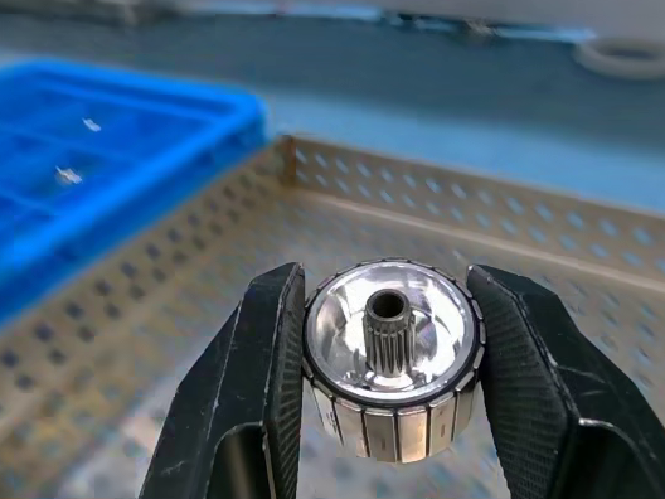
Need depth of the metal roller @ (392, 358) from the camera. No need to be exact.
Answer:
The metal roller @ (392, 358) sits about 85 mm away.
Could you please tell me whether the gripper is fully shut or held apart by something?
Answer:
The gripper is partly open, with its jaws closed around a round metal part.
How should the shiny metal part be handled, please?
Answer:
Grip its sides gently and keep it level.
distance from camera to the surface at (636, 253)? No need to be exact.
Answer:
About 242 mm from the camera.
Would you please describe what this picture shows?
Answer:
Two black gripper jaws hold a shiny cylindrical metal part with a splined centre over a perforated metal tray, with a blue plastic crate to the left.
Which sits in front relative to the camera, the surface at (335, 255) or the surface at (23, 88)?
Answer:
It's the surface at (335, 255).
